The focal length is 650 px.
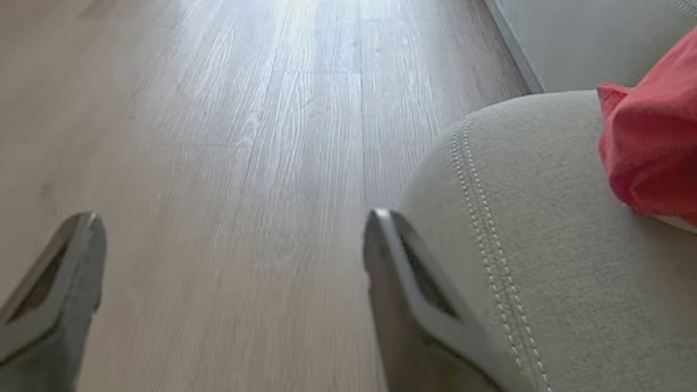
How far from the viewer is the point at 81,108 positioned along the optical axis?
1.192 metres

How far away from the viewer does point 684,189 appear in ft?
1.048

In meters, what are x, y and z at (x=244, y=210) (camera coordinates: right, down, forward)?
(-0.149, 0.022, 0.943)

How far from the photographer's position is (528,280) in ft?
1.147

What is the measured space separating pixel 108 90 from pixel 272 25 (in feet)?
1.509

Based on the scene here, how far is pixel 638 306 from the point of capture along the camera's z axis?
31.7 centimetres

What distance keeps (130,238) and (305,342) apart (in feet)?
0.989

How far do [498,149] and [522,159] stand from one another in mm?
22

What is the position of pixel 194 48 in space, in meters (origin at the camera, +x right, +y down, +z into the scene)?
(-0.344, -0.330, 1.428)

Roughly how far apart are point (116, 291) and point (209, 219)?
17.5 cm

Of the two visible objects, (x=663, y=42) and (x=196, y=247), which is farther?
(x=196, y=247)

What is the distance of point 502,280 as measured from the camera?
35.7 cm

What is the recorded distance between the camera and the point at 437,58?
54.92 inches

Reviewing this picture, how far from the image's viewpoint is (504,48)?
1.434 m

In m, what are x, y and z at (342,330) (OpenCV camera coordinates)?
(-0.010, 0.151, 0.773)

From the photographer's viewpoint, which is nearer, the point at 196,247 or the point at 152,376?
the point at 152,376

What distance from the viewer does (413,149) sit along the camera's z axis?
1.091 m

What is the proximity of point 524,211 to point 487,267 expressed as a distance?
4.2cm

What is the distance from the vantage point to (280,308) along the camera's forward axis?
31.30 inches

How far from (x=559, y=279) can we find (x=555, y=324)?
1.07 inches
